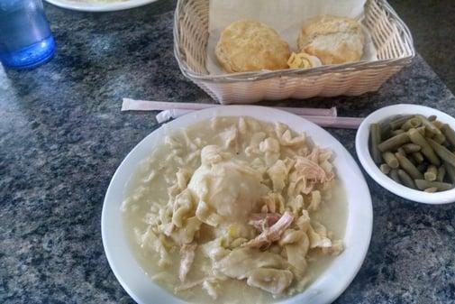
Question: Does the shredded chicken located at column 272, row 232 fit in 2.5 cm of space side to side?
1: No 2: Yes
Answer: 2

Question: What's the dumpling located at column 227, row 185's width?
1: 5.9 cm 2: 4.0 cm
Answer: 1

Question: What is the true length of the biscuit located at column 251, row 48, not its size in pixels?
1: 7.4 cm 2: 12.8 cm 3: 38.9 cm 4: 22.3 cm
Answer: 1

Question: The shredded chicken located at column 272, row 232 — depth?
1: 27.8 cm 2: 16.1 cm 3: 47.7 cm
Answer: 3

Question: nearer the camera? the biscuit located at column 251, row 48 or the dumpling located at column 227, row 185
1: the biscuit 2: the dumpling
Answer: 2

